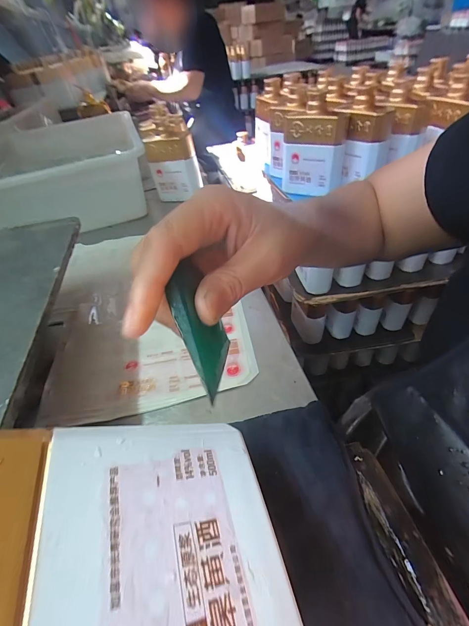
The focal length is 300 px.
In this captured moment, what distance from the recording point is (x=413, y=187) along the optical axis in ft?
0.91

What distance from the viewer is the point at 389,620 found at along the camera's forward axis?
13.8 cm

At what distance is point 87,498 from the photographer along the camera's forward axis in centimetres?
11.1

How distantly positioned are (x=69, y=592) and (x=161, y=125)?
750 millimetres

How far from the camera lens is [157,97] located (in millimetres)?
2046

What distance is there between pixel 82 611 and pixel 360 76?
962 millimetres

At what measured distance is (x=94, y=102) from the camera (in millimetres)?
1095

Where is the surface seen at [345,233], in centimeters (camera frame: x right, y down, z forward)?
(10.6, -7.6, 28.9)

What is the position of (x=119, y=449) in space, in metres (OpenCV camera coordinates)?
(-0.049, 0.058, 0.129)

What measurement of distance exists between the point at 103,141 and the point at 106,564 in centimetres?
111.5

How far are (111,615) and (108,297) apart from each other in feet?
1.48

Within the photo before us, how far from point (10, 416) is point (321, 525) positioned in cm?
21.5

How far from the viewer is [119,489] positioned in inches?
4.66

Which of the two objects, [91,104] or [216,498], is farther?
[91,104]

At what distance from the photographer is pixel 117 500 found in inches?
4.53

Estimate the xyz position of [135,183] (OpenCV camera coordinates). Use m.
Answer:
(-0.216, -0.281, 0.658)

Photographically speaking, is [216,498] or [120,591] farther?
[216,498]

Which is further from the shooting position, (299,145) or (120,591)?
(299,145)

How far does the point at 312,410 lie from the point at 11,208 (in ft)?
2.26

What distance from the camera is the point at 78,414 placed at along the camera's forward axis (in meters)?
0.34

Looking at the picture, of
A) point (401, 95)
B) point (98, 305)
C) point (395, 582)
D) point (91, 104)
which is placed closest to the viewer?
point (395, 582)

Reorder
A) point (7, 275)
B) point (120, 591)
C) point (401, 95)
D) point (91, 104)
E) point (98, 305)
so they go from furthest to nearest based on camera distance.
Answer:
point (91, 104) > point (401, 95) > point (98, 305) > point (7, 275) > point (120, 591)

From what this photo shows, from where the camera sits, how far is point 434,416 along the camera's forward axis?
206 mm
